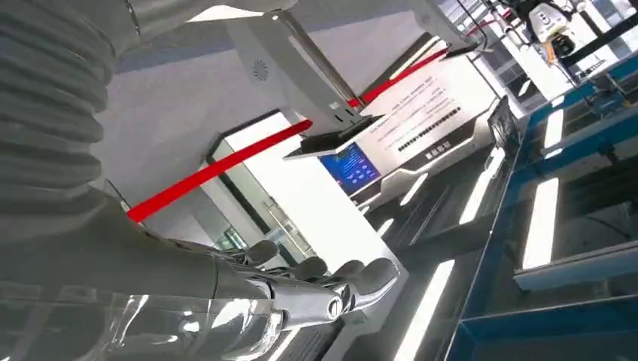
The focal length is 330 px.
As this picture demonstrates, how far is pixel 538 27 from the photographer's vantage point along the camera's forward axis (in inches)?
132.59

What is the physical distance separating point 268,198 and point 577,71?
4930mm

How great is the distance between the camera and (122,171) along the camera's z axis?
103.17 inches

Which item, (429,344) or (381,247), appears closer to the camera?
(429,344)

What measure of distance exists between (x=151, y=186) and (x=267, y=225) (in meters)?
1.271

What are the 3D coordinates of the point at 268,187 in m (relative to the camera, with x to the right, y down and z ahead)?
(-0.533, 0.044, 3.393)

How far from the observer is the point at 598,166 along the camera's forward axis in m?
3.366

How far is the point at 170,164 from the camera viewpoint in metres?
3.210

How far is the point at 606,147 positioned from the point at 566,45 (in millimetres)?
1193

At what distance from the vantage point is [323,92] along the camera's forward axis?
1504mm

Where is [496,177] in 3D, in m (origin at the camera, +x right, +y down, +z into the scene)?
(2.276, -0.082, 4.171)

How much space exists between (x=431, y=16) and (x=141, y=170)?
3046 millimetres

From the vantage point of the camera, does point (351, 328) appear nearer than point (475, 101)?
Yes

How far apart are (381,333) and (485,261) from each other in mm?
1281

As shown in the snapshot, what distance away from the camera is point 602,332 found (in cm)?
184.6

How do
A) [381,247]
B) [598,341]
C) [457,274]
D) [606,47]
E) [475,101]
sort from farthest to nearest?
[475,101] → [606,47] → [381,247] → [457,274] → [598,341]

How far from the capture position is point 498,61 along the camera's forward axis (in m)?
5.586

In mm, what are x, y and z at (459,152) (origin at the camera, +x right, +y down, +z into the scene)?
(2639, -592, 6161)

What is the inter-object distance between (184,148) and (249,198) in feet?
2.893

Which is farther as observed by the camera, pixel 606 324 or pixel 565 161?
pixel 565 161

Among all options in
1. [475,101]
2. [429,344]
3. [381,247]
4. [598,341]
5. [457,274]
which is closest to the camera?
[598,341]

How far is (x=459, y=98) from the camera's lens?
623.2 cm

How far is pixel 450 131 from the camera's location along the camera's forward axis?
21.018ft
